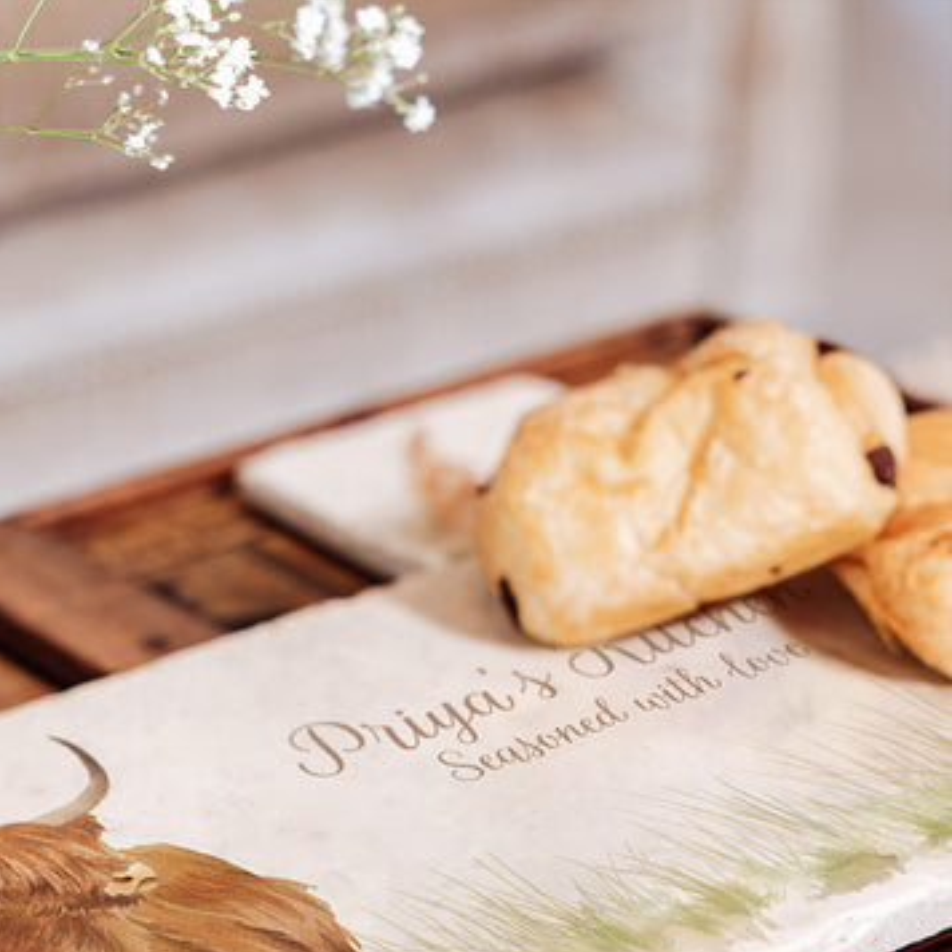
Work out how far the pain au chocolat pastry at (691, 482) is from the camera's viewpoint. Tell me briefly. 0.717 meters or so.
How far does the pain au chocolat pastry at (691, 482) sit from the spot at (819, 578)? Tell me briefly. Roughly 0.052 meters in a straight line.
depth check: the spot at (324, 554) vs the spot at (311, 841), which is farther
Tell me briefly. It's the spot at (324, 554).
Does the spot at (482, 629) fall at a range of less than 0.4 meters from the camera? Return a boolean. false
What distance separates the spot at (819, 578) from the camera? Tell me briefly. Roughly 0.751 meters.
